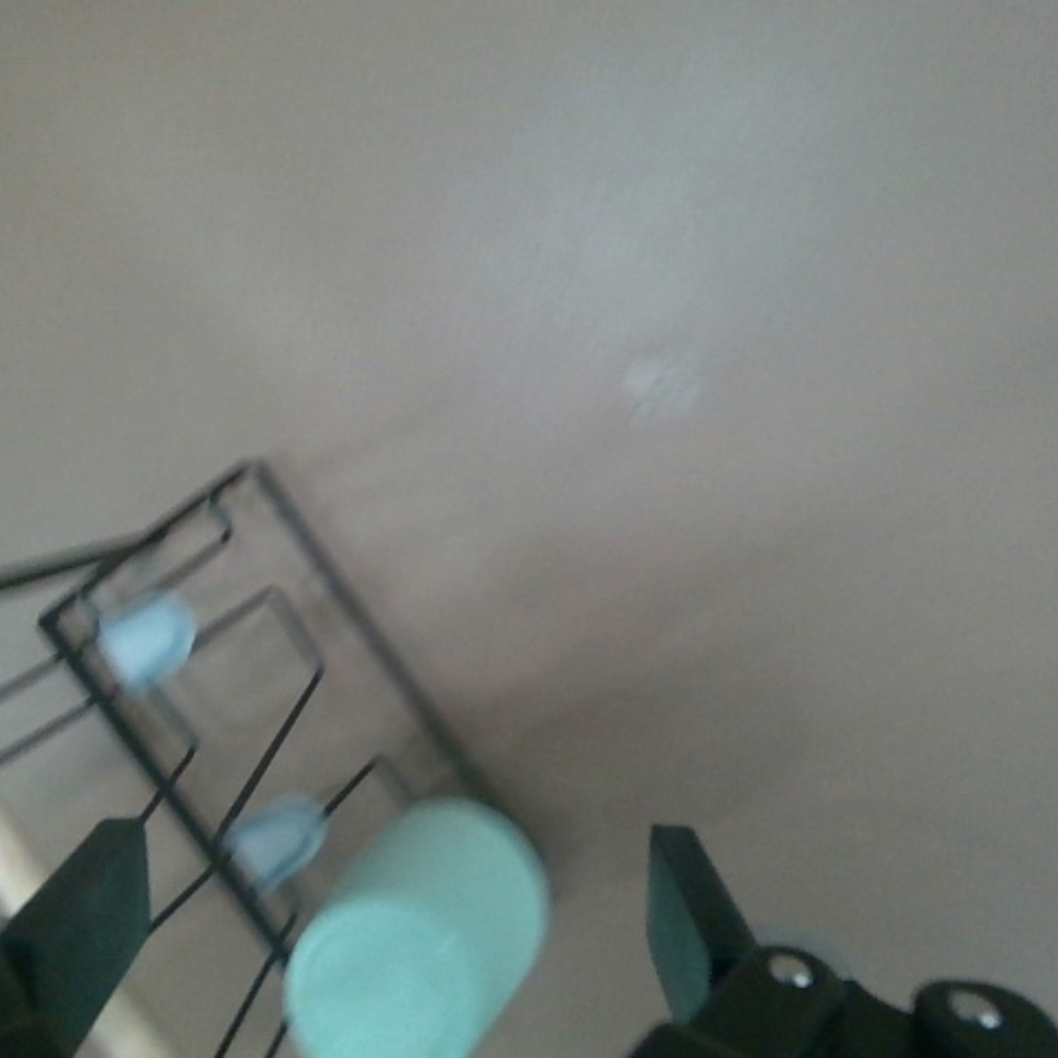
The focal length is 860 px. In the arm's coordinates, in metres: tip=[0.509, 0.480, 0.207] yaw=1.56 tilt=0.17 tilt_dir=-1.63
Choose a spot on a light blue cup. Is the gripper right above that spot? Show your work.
Light blue cup: pixel (424, 942)
Where the gripper would land: (513, 616)
Offset right in the picture ≈ -0.011 m
Offset up in the picture ≈ -0.062 m
Picture right, in the arm's axes = (cos(yaw), sin(yaw)) = (cos(1.56), sin(1.56)) = (0.011, 1.000)
Picture up, in the arm's axes = (-sin(yaw), cos(yaw)) = (-1.000, 0.011)
Move = offset right * picture right + offset up * picture up = -0.011 * (0.011, 1.000) + (-0.062) * (-1.000, 0.011) = (0.062, -0.012) m
Goal = tip + move = (0.509, 0.480) + (0.062, -0.012) = (0.571, 0.468) m
Distance to move = sqrt(0.062^2 + (-0.012)^2) = 0.063 m
Lined up (within 0.02 m)? 0.063 >= 0.02, so no
